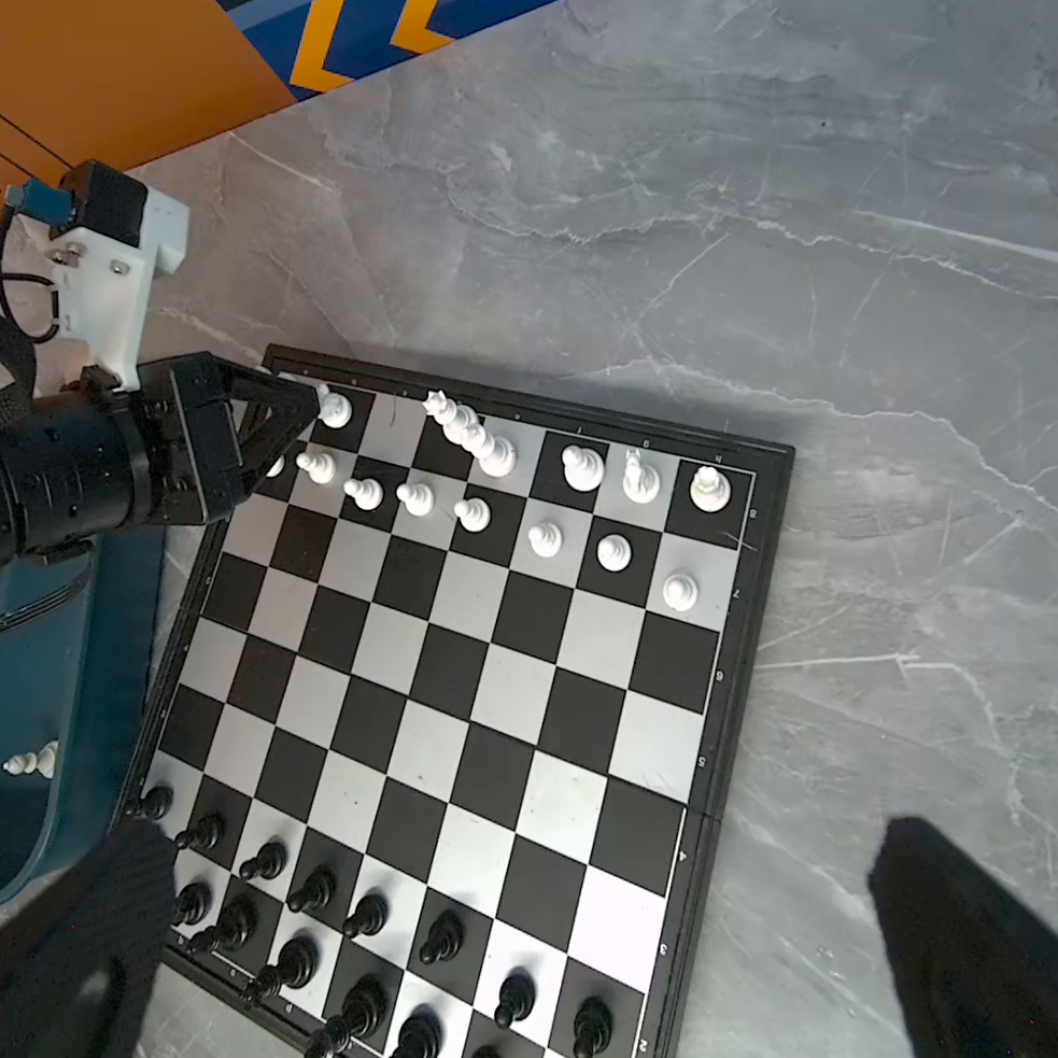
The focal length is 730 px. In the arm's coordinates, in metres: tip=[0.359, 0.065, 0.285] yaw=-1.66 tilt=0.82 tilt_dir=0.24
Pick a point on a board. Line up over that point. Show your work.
Board: pixel (447, 710)
Spot straight below the gripper: (700, 727)
Gap right in the image ≈ -0.123 m
Gap up in the image ≈ 0.005 m
Image right, in the arm's axes = (cos(yaw), sin(yaw)) = (cos(-1.66), sin(-1.66)) = (-0.089, -0.996)
Image up, in the arm's axes = (-sin(yaw), cos(yaw)) = (0.996, -0.089)
Move = gap right × image right + gap up × image up = -0.123 × (-0.089, -0.996) + 0.005 × (0.996, -0.089) = (0.016, 0.122) m
New position = tip + move = (0.359, 0.065) + (0.016, 0.122) = (0.375, 0.187) m
Distance to move = √(0.016² + 0.122²) = 0.123 m
Lined up to begin with (within 0.02 m)? 0.123 ≥ 0.02, so no
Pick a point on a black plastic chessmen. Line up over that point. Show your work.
Black plastic chessmen: pixel (418, 1046)
Spot straight below the gripper: (700, 727)
Gap right in the image ≈ -0.130 m
Gap up in the image ≈ -0.126 m
Image right, in the arm's axes = (cos(yaw), sin(yaw)) = (cos(-1.66), sin(-1.66)) = (-0.089, -0.996)
Image up, in the arm's axes = (-sin(yaw), cos(yaw)) = (0.996, -0.089)
Move = gap right × image right + gap up × image up = -0.130 × (-0.089, -0.996) + (-0.126) × (0.996, -0.089) = (-0.114, 0.141) m
New position = tip + move = (0.359, 0.065) + (-0.114, 0.141) = (0.245, 0.206) m
Distance to move = √((-0.114)² + 0.141²) = 0.181 m
Lined up to begin with (within 0.02 m)? 0.181 ≥ 0.02, so no
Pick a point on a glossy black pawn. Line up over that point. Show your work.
Glossy black pawn: pixel (590, 1024)
Spot straight below the gripper: (700, 727)
Gap right in the image ≈ -0.052 m
Gap up in the image ≈ -0.109 m
Image right, in the arm's axes = (cos(yaw), sin(yaw)) = (cos(-1.66), sin(-1.66)) = (-0.089, -0.996)
Image up, in the arm's axes = (-sin(yaw), cos(yaw)) = (0.996, -0.089)
Move = gap right × image right + gap up × image up = -0.052 × (-0.089, -0.996) + (-0.109) × (0.996, -0.089) = (-0.104, 0.061) m
New position = tip + move = (0.359, 0.065) + (-0.104, 0.061) = (0.255, 0.126) m
Distance to move = √((-0.104)² + 0.061²) = 0.121 m
Lined up to begin with (within 0.02 m)? 0.121 ≥ 0.02, so no
